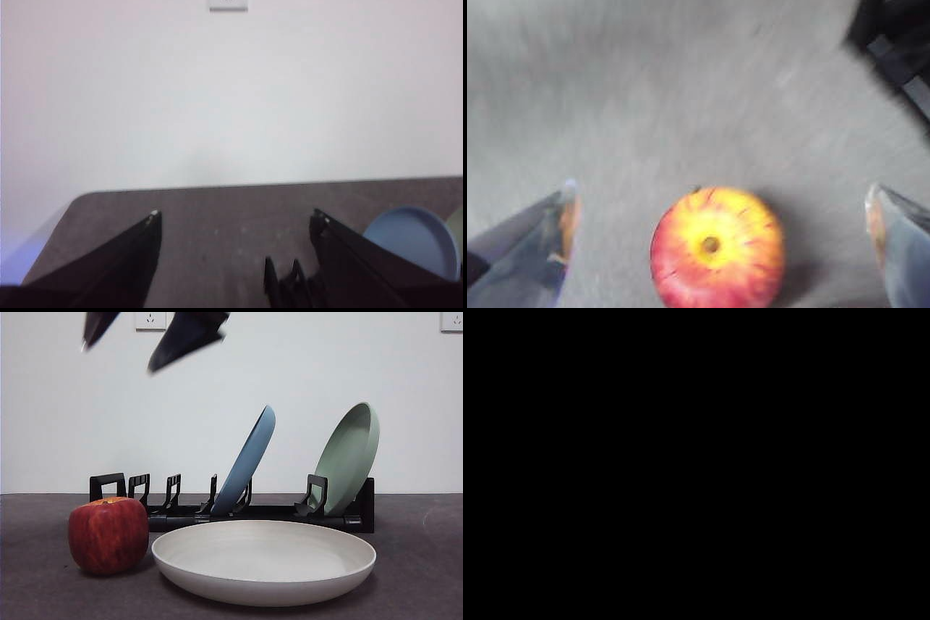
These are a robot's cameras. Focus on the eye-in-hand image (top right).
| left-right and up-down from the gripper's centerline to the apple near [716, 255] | left 0.4 cm, down 9.0 cm |
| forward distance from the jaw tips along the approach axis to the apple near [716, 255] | 9.5 cm |
